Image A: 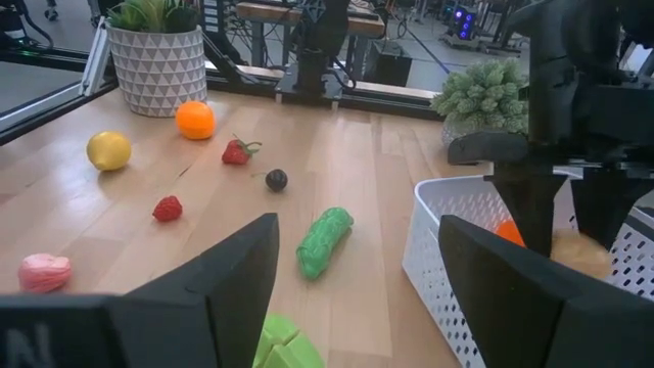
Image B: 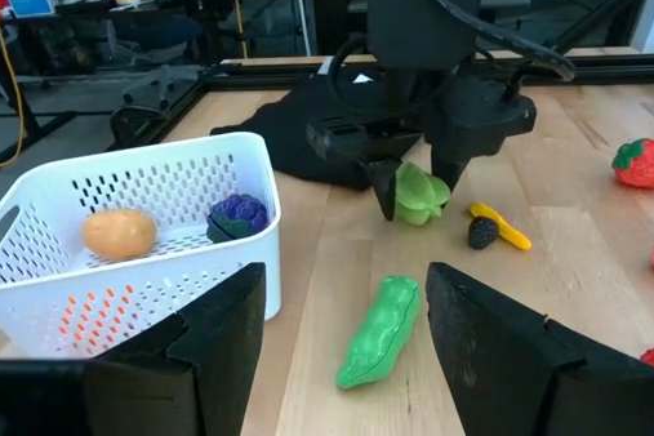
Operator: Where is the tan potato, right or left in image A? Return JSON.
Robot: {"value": "right"}
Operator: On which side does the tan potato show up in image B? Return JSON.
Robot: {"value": "left"}
